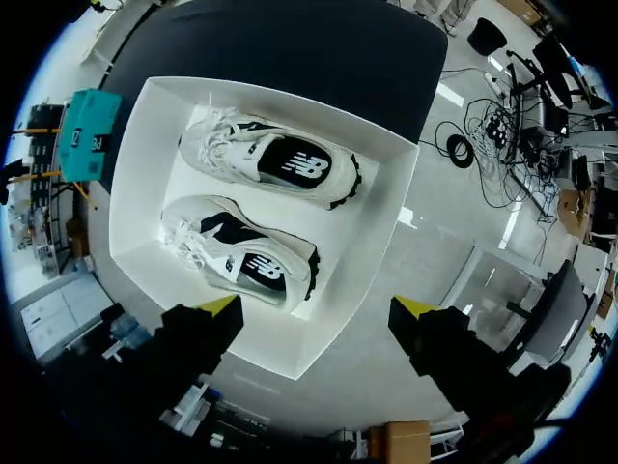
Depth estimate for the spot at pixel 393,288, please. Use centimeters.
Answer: roughly 114.4 centimeters
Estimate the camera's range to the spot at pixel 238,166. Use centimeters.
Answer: roughly 20.5 centimeters
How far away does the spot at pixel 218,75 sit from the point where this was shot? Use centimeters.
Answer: roughly 28.3 centimeters
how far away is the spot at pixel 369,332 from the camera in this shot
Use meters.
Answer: roughly 1.229 meters
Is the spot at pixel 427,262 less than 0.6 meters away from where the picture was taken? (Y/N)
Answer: N
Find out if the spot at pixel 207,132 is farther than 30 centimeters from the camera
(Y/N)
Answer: N
